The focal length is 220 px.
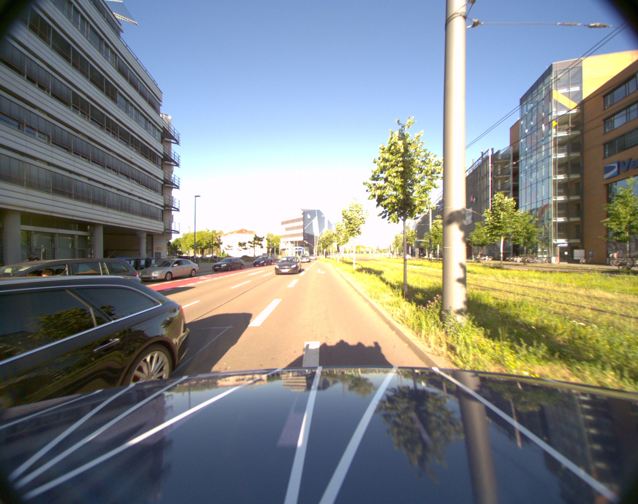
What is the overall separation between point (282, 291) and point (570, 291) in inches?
493

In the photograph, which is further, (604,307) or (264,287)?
(264,287)

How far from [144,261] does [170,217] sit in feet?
34.3

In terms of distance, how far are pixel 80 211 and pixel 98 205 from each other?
2203 mm

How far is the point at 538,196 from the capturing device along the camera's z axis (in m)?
36.2

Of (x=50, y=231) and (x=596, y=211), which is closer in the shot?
(x=50, y=231)

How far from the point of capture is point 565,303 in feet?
25.9

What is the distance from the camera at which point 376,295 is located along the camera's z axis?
282 inches

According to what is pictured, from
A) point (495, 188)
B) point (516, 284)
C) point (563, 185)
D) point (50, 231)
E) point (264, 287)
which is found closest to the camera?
point (264, 287)

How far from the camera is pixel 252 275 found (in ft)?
62.2

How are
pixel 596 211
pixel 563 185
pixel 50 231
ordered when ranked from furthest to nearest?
1. pixel 563 185
2. pixel 596 211
3. pixel 50 231

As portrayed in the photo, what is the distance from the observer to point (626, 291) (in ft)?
31.8

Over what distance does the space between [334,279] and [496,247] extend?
48.3 metres

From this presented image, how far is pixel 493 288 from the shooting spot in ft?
35.5

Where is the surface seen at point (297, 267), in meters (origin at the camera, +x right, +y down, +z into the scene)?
(-1.79, 0.99, 17.54)

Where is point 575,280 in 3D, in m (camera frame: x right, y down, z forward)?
(14.61, 1.46, 12.85)

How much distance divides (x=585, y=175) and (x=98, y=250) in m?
59.0

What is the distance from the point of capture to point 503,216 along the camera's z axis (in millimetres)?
17977

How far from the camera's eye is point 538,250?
36.2 m

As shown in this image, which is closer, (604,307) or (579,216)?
(604,307)

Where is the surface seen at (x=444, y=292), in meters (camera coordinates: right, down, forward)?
(2.20, 0.67, 3.95)

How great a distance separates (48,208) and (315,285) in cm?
1849

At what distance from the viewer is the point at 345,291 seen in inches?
381
